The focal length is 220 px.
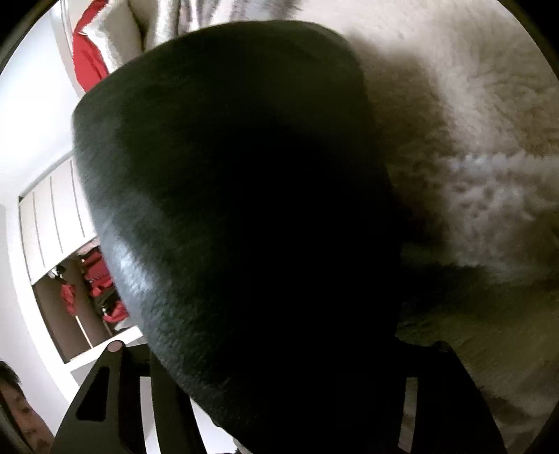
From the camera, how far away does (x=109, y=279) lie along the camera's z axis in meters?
1.546

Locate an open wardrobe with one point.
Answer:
(91, 290)
